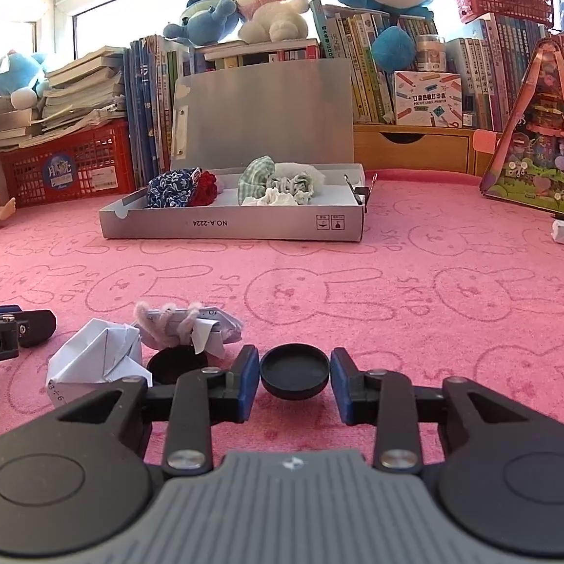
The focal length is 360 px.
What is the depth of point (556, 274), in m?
0.254
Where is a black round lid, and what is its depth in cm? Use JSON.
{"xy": [293, 372], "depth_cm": 15.3}
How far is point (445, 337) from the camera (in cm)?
19.9
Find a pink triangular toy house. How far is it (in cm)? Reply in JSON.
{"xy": [543, 167], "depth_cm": 40.1}
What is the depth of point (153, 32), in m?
0.711
